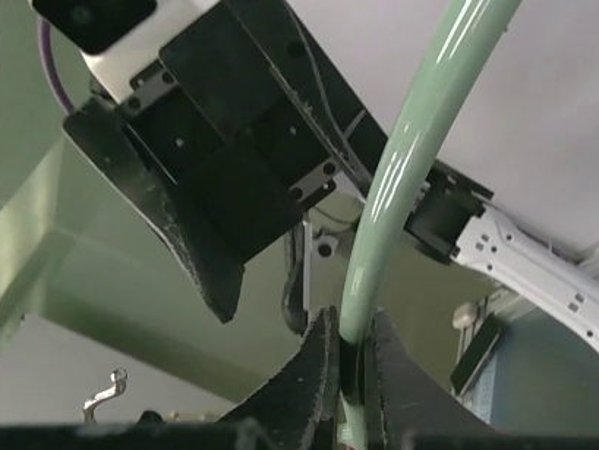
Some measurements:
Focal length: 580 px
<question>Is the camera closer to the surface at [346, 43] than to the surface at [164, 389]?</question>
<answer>yes</answer>
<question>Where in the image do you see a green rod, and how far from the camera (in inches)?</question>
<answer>[472, 59], 3 inches</answer>
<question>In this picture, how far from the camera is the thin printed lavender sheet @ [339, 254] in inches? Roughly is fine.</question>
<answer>I don't see any thin printed lavender sheet in this image.</answer>
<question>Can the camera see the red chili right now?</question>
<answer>no</answer>
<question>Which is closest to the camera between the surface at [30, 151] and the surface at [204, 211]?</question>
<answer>the surface at [204, 211]</answer>
